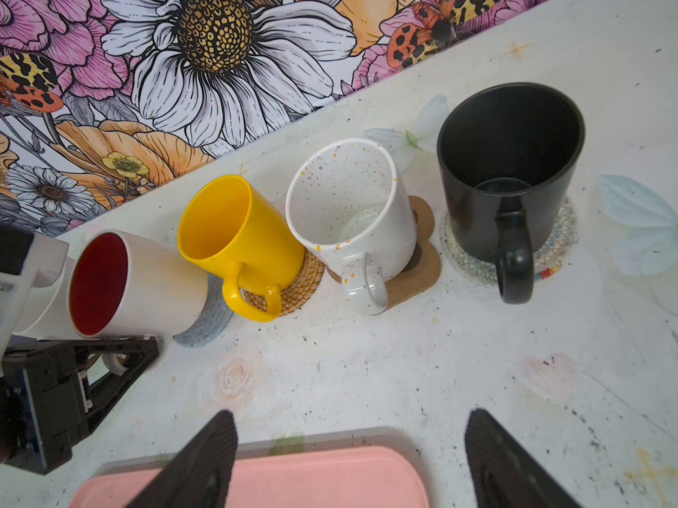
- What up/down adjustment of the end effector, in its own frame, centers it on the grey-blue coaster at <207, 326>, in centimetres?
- Go 13.9 cm down.
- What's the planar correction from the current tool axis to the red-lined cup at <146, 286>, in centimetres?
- The gripper should go 16.5 cm to the left and 4.7 cm down.
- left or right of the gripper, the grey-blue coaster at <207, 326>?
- left
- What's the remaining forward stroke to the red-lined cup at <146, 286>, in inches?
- Around 6.0 in forward.
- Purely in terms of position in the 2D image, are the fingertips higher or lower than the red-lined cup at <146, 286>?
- The fingertips are lower in the 2D image.
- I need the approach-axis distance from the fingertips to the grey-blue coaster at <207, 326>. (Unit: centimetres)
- 21.6 cm or so.
